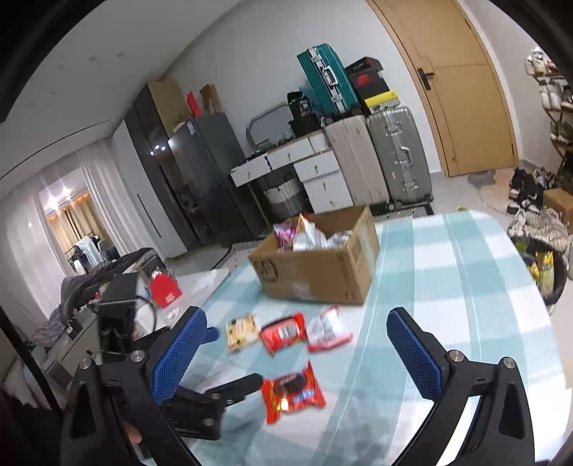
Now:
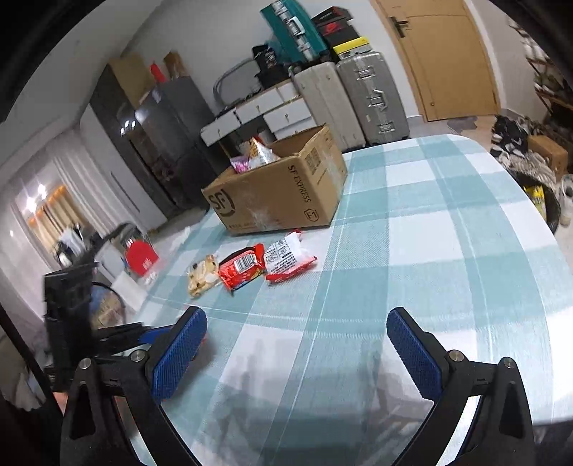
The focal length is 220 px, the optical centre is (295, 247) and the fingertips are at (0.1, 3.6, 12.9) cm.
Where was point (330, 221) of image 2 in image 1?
[363, 300]
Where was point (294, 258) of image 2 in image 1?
[334, 334]
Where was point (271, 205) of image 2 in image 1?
[313, 281]
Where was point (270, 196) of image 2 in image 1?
[314, 274]
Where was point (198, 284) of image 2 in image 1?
[238, 341]
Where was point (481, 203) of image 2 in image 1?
[493, 290]
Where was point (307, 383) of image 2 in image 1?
[338, 439]
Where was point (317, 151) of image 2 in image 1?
[360, 239]
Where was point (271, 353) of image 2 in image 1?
[310, 411]
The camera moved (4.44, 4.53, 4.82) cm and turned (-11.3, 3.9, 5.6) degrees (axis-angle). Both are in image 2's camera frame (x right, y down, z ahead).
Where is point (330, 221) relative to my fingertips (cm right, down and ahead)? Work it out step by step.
Match in image 1: (363, 300)
Lens distortion: too large to triangulate
Depth ≈ 31.1 cm
Right of the camera = (x − centre x) × depth / focal length = (330 − 295) × 31.1 / 220 = 4.9 cm
Down from the camera = (y − centre y) × depth / focal length = (221 − 247) × 31.1 / 220 = -3.7 cm
Offset = (right, down, depth) − fingertips = (4.9, -3.7, 31.1) − (0.1, 3.6, 12.9) = (4.8, -7.3, 18.2) cm
If I closed now, would that point be between the fingertips? no
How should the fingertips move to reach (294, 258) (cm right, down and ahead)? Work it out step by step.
Match in image 1: (334, 334)
Lens distortion: too large to triangulate
Depth ≈ 26.7 cm
Right of the camera = (x − centre x) × depth / focal length = (294 − 295) × 26.7 / 220 = -0.1 cm
Down from the camera = (y − centre y) × depth / focal length = (258 − 247) × 26.7 / 220 = 1.3 cm
Offset = (right, down, depth) − fingertips = (-0.1, 1.3, 26.7) − (0.1, 3.6, 12.9) = (-0.2, -2.3, 13.8) cm
If I closed now, would that point be between the fingertips? no
